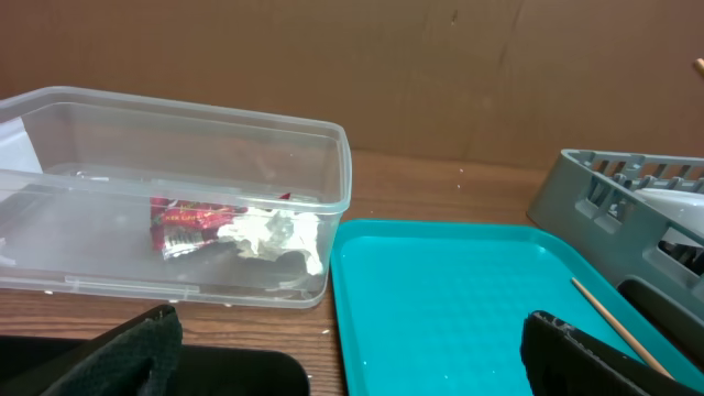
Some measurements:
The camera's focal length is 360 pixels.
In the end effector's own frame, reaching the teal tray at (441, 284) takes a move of 0.090 m right, 0.165 m down and 0.217 m forward.
